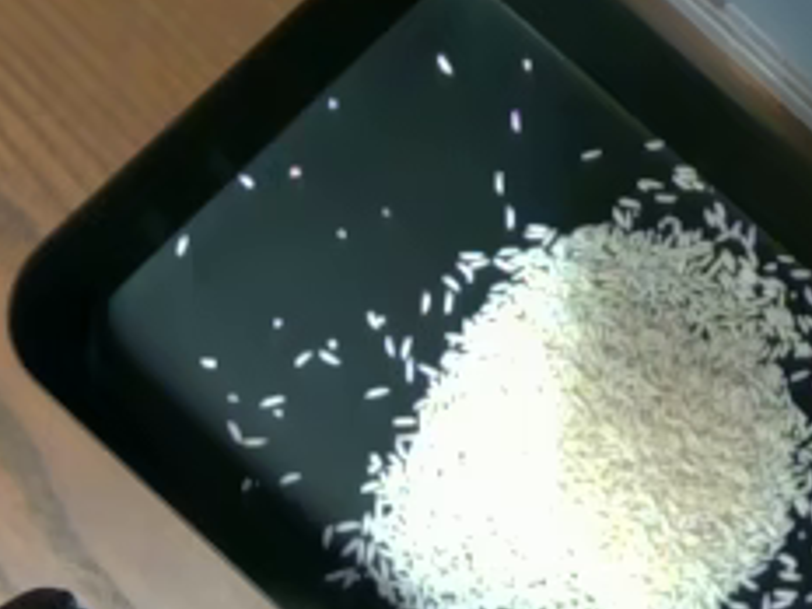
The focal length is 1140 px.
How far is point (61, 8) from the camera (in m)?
0.355
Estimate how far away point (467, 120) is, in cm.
35.9
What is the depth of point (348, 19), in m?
0.348
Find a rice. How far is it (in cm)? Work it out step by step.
Position in the image: (610, 435)
Edge pixels: (438, 361), (765, 564)
Apparent span = sqrt((765 - 438)^2 + (564 - 361)^2) = 385 px
Physical span: about 11.5 cm
Distance from the camera = focal length * physical span / apparent span = 1140 * 11.5 / 385 = 34.1 cm
